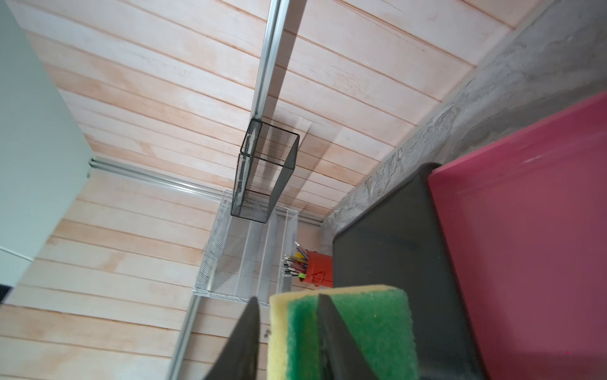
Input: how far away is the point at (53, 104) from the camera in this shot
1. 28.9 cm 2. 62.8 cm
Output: 2
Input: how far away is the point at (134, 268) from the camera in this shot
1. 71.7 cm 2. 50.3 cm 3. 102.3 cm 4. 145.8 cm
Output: 1
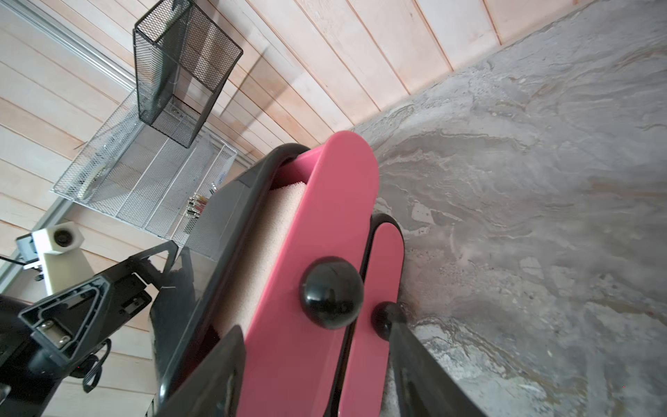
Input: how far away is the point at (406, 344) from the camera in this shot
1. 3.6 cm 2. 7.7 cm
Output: 2
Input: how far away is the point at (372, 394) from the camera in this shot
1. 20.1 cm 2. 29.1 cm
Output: 1
